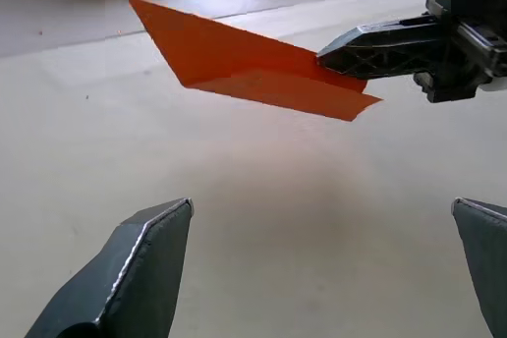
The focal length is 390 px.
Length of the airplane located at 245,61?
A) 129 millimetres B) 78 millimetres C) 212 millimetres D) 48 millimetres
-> A
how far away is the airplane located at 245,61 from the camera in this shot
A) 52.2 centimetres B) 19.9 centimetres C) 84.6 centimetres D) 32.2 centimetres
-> B
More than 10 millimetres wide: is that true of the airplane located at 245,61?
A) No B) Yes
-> B
